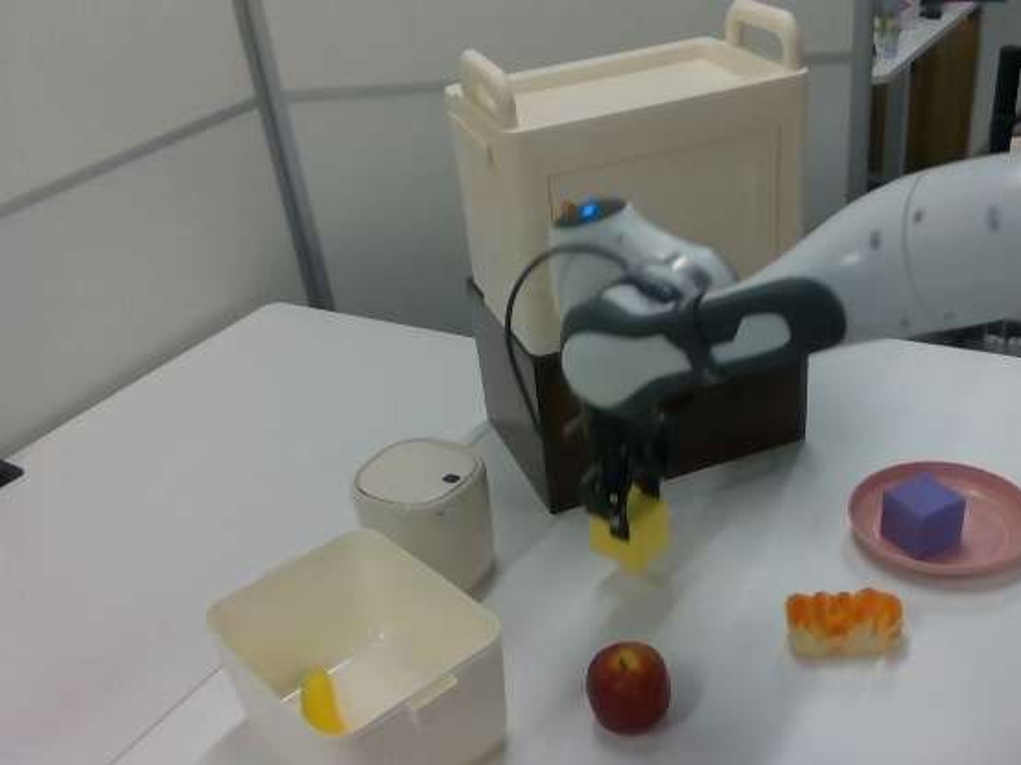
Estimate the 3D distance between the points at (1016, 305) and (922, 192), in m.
0.095
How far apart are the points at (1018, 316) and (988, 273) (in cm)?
5.2
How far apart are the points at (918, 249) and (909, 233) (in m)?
0.013
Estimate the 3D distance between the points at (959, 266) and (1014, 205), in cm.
5.0
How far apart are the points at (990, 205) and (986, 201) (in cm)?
0.4
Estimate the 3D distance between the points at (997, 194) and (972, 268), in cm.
4.7
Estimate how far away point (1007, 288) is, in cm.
70.8
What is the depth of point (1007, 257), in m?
0.694
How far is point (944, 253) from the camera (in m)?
0.718
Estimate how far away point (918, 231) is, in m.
0.728
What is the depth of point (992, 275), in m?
0.706
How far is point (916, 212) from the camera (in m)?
0.732
